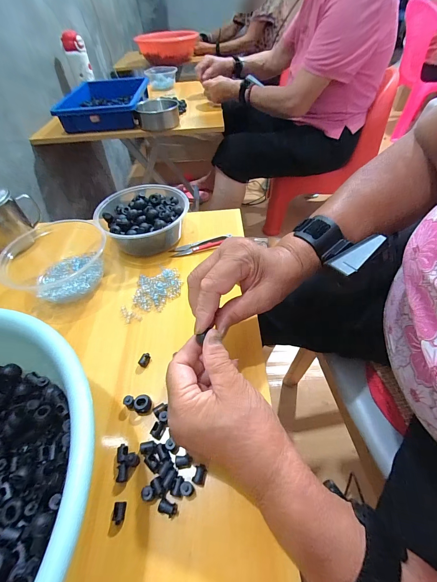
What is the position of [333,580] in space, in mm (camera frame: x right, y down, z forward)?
(68, 171, 159)

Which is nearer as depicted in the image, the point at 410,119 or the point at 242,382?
the point at 242,382

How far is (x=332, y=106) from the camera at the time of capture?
2.761ft

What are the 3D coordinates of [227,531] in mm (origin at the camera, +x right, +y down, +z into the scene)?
(7, 188, 210)

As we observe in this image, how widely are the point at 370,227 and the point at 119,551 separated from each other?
36.5cm

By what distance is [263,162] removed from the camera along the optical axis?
94.0 centimetres

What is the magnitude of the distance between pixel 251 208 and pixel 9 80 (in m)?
1.007

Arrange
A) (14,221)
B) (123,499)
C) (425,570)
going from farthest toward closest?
(14,221)
(123,499)
(425,570)

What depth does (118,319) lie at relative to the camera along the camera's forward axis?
0.348 meters

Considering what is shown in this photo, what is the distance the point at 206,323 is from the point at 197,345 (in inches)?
0.97

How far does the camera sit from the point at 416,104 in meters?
1.715

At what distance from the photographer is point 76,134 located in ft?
2.687

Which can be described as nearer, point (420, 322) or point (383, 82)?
point (420, 322)

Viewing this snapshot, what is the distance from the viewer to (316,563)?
16.6 centimetres

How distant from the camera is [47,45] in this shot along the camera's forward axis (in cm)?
91.2

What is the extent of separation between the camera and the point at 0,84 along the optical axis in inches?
29.58

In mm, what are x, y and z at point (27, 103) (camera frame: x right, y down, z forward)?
(-572, -562, 808)

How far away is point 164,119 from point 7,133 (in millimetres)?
451

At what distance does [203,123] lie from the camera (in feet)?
2.734

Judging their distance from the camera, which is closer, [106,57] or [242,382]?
[242,382]

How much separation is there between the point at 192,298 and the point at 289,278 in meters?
0.096

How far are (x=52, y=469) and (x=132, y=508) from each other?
7.4cm

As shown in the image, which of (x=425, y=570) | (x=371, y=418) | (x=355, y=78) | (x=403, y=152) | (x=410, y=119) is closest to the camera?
(x=425, y=570)
